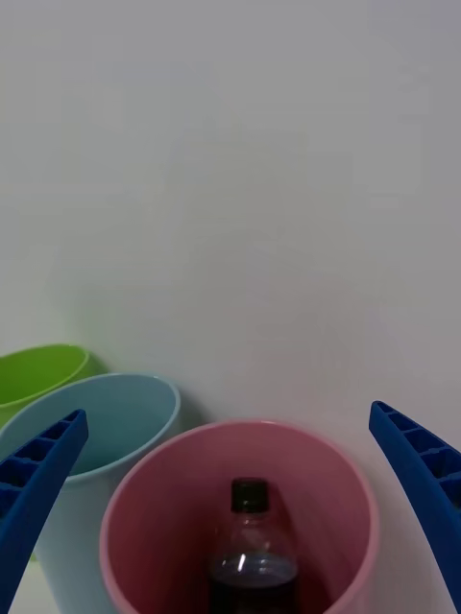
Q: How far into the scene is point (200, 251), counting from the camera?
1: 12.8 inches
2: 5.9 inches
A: 1
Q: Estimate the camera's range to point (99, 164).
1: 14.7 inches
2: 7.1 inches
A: 1
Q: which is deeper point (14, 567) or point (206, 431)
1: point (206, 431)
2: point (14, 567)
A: 1
